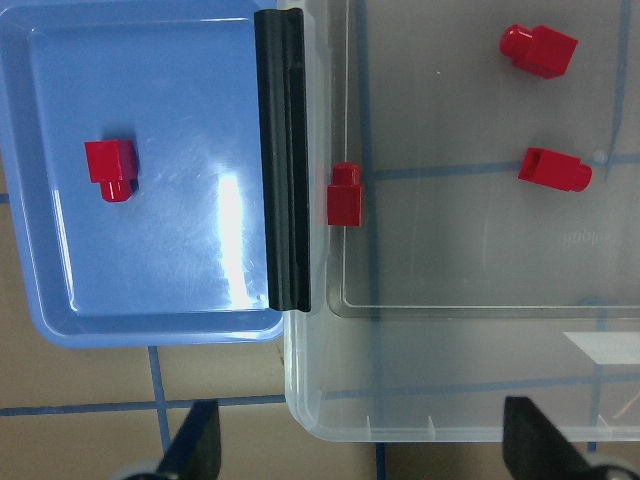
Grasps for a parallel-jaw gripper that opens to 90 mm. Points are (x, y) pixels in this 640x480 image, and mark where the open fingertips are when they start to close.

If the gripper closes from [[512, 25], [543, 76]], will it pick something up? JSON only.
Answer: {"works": false, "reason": "finger_hits_object"}

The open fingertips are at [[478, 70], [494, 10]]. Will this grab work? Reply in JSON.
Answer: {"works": false, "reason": "slips"}

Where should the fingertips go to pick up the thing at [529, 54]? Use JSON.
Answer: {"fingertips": [[515, 80], [540, 21]]}

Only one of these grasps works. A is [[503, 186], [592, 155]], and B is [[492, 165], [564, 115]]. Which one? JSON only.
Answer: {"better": "A", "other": "slips"}

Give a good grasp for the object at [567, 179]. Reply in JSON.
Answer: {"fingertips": [[540, 196], [559, 142]]}

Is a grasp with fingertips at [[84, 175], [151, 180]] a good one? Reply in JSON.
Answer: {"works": true}

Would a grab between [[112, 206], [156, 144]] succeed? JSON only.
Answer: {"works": false, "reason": "slips"}

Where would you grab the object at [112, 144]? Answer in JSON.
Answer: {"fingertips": [[116, 124], [129, 214]]}

